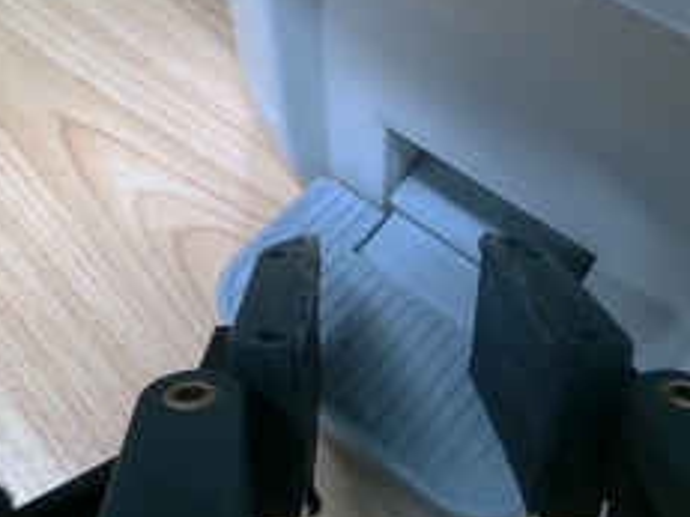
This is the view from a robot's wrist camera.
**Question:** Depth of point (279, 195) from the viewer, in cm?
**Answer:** roughly 14.5 centimetres

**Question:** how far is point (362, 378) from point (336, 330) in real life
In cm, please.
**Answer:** roughly 0.9 centimetres

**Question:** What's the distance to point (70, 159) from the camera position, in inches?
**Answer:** roughly 6.0 inches

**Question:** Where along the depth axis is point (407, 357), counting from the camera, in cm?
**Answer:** roughly 10.0 centimetres

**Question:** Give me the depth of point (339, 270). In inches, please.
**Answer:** roughly 4.4 inches

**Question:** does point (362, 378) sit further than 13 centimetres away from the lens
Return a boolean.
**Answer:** false

